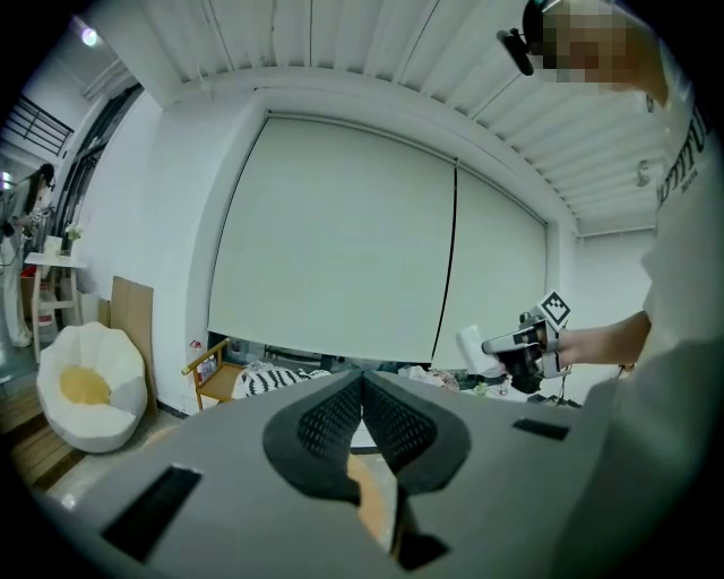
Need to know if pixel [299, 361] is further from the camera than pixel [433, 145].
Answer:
Yes.
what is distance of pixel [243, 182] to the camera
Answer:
Approximately 1.01 meters.
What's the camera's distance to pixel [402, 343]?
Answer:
Approximately 1.28 meters.
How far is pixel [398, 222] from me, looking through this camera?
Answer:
Approximately 1.24 meters.
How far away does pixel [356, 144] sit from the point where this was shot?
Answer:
Approximately 1.16 meters.
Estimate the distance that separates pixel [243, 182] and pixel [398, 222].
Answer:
Approximately 1.23 meters.
